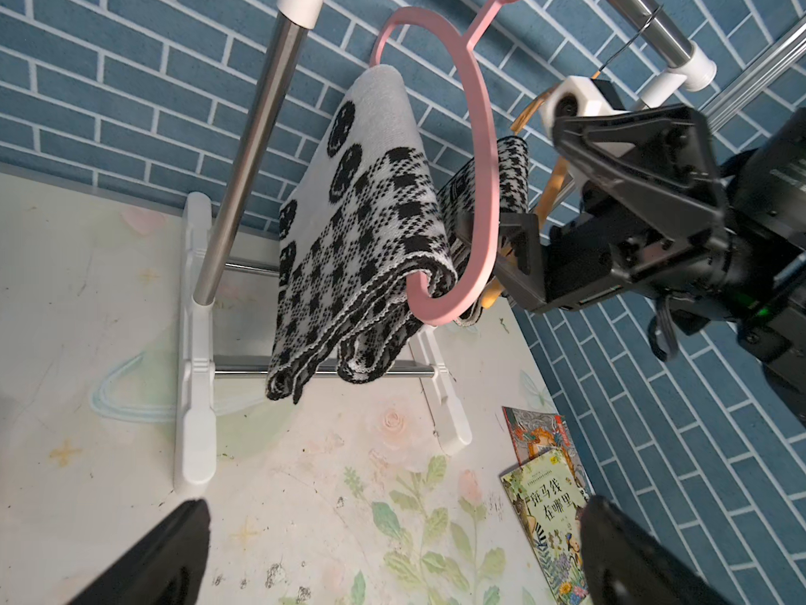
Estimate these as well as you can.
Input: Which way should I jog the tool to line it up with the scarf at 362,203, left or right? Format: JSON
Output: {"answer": "left"}
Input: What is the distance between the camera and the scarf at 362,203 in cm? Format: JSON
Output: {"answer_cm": 33.9}
